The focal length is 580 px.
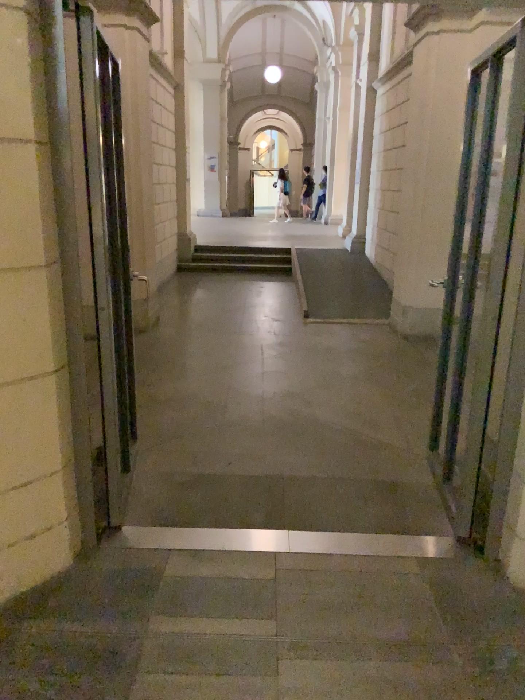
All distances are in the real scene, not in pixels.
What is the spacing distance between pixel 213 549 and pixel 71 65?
6.45ft

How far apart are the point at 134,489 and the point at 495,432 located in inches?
68.3

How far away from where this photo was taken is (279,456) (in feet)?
11.0

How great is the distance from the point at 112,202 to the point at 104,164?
0.48 feet

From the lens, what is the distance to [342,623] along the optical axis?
2.08m

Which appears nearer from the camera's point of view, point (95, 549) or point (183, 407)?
point (95, 549)

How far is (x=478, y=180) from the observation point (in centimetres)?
262

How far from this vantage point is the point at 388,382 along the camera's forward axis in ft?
15.0

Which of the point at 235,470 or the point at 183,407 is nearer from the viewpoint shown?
the point at 235,470

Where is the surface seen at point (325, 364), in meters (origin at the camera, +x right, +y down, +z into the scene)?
(0.55, 0.18, 4.95)

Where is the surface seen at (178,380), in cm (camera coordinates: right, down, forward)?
(-65, 29, 452)

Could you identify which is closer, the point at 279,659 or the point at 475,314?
the point at 279,659

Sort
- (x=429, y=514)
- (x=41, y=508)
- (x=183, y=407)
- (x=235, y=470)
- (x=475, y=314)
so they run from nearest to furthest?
1. (x=41, y=508)
2. (x=475, y=314)
3. (x=429, y=514)
4. (x=235, y=470)
5. (x=183, y=407)

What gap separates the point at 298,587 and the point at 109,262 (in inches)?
58.3

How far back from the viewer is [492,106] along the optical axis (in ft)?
8.24

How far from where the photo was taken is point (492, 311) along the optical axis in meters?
2.33

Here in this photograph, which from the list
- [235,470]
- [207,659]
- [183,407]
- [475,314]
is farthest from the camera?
[183,407]

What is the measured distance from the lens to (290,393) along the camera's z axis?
429 centimetres

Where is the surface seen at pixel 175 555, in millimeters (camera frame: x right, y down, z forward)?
(-363, 894, 2441)

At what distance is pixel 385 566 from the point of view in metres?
2.40

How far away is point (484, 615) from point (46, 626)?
5.17 ft

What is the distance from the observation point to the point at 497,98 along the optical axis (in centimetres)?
246

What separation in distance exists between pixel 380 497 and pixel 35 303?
1.87m
